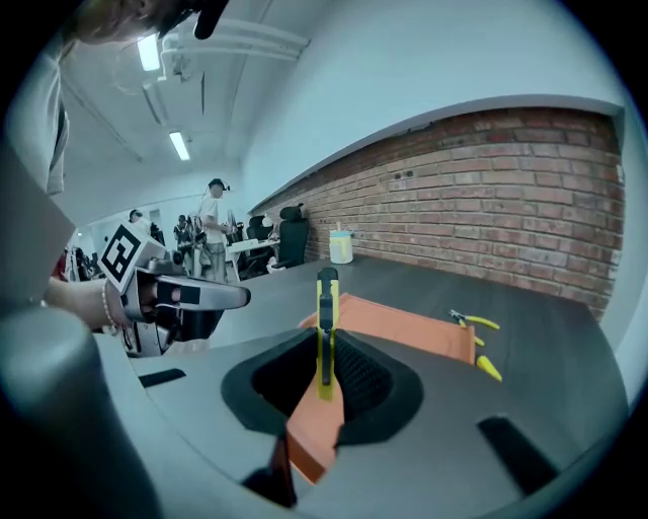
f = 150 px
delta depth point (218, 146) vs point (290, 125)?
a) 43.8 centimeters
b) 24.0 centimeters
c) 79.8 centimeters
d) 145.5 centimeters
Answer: d) 145.5 centimeters
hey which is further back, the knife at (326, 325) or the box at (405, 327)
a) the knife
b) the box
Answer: b) the box
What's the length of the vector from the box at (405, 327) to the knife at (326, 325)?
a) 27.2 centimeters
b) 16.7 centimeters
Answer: b) 16.7 centimeters
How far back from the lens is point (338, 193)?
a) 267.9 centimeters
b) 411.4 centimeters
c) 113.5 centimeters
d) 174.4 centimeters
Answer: c) 113.5 centimeters
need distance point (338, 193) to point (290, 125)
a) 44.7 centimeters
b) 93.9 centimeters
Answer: b) 93.9 centimeters
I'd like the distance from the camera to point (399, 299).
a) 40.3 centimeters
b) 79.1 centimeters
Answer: a) 40.3 centimeters
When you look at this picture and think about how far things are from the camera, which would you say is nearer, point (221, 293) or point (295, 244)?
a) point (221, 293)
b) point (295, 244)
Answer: a) point (221, 293)
